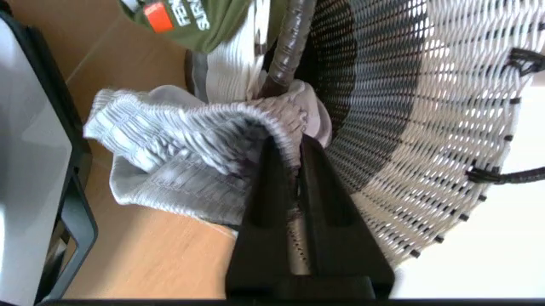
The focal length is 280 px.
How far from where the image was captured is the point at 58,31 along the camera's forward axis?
47.2 cm

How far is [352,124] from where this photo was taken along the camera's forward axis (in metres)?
0.56

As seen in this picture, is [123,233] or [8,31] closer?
[8,31]

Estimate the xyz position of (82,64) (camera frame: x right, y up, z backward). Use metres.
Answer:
(-0.348, 0.163, -0.493)

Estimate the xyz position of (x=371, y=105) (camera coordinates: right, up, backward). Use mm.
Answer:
(193, 92, -533)

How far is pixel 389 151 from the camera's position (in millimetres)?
459

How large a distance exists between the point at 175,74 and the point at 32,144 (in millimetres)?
275

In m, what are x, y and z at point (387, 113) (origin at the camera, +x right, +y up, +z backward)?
(0.207, 0.072, -0.494)

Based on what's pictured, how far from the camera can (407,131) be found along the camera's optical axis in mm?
447

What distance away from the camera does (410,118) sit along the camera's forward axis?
0.45 m

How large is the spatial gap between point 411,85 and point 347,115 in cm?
15.7

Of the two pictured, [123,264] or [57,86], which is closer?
[57,86]

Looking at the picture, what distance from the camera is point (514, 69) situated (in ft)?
1.01

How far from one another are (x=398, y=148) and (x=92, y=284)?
0.72 meters

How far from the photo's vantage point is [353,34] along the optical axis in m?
0.54

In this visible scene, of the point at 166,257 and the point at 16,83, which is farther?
the point at 166,257

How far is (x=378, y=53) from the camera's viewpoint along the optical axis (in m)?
0.51

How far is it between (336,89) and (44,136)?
53.3 centimetres

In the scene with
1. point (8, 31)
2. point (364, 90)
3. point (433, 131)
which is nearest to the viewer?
point (8, 31)

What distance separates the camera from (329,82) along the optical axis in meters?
0.64

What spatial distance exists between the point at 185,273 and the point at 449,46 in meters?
0.74

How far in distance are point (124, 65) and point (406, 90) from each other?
51.7 cm

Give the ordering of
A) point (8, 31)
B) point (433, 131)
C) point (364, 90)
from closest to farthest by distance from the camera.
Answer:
point (8, 31) < point (433, 131) < point (364, 90)
